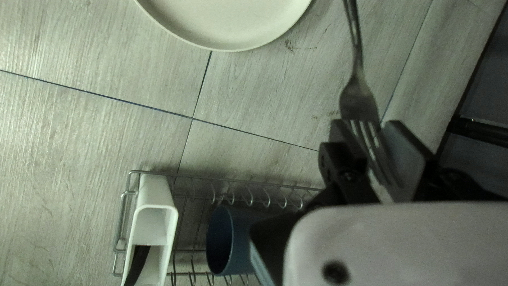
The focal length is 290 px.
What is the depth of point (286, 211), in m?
0.47
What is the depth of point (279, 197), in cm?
45.9
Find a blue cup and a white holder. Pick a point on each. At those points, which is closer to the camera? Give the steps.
Blue cup: pixel (231, 219), depth ≈ 36.4 cm
White holder: pixel (159, 236), depth ≈ 32.8 cm
Compare the depths: 32.8 < 36.4
Answer: white holder
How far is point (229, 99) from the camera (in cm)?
38.8
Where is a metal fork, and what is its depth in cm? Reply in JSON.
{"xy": [357, 101], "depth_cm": 16.7}
